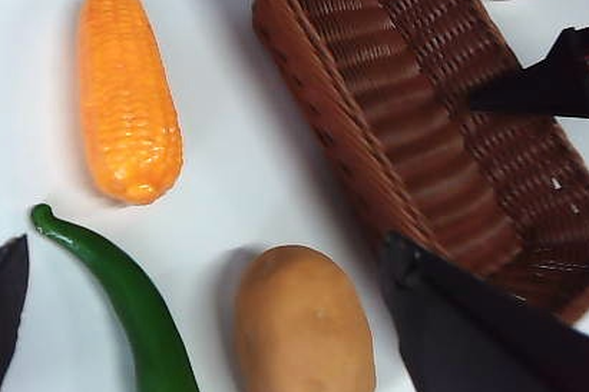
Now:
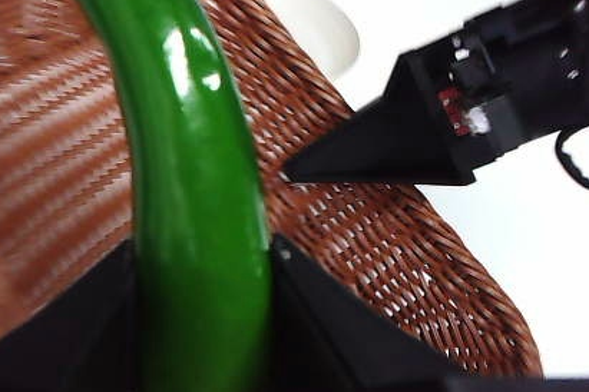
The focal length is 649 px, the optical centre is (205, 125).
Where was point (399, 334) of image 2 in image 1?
on the gripper
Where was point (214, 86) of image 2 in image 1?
moved
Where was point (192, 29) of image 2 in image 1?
moved
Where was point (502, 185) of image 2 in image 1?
out of view
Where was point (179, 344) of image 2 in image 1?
moved
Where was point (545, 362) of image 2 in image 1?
out of view
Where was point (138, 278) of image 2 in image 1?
on the gripper
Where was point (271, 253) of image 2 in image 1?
on the gripper
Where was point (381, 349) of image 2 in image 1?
on the gripper
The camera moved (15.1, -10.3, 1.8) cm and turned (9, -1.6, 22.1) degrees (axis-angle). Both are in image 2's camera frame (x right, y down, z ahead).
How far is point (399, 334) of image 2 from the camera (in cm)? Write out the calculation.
In image 1: it moves with the camera, so can't triangulate
Depth by eye ≈ 8.9 cm
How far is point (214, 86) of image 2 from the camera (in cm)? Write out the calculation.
In image 1: it moved, so can't triangulate
Depth by eye ≈ 11.1 cm
